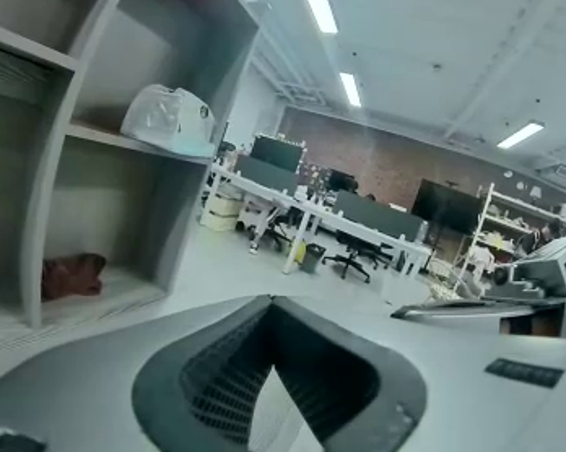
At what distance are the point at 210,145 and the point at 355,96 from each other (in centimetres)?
402.5

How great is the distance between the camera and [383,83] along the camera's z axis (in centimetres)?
319.5

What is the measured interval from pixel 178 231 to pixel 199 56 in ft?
1.19

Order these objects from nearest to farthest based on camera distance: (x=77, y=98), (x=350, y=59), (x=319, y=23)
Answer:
(x=77, y=98) < (x=319, y=23) < (x=350, y=59)

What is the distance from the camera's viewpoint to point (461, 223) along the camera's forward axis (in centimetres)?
390.7

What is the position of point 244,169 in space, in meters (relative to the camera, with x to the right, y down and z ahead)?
(-0.414, -0.597, 2.561)

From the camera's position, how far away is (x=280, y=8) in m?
2.10

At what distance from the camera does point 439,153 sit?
12.787 ft

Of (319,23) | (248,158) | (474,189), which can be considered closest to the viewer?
(319,23)

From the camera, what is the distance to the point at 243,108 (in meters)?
3.80

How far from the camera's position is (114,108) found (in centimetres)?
32.4

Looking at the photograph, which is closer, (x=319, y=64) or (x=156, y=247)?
(x=156, y=247)

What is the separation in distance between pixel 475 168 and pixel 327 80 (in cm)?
315.2

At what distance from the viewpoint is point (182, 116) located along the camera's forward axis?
0.31 m

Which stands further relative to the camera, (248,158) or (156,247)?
(248,158)

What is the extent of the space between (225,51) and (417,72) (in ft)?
10.91

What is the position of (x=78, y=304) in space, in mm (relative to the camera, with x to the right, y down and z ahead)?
(-320, 144, 328)

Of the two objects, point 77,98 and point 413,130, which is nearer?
point 77,98

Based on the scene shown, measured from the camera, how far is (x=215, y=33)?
385 mm

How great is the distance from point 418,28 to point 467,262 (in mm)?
3780

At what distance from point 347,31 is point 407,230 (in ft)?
7.64

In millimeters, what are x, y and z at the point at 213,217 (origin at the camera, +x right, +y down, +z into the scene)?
(-837, -92, 2925)

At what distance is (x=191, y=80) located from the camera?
0.42 m
